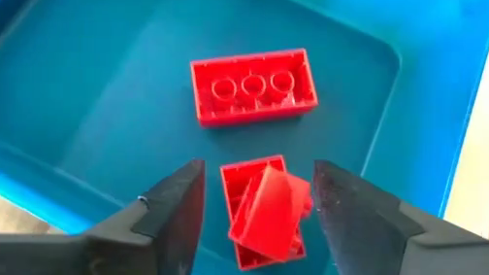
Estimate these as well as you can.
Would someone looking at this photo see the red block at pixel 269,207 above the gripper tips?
no
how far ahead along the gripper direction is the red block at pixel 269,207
approx. 1.1 cm
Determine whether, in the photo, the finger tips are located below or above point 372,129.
below
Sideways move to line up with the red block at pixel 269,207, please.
right 0.3 cm
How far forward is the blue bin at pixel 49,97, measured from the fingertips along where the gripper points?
approx. 8.4 cm
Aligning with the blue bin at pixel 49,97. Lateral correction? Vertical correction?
left 12.2 cm; up 0.4 cm
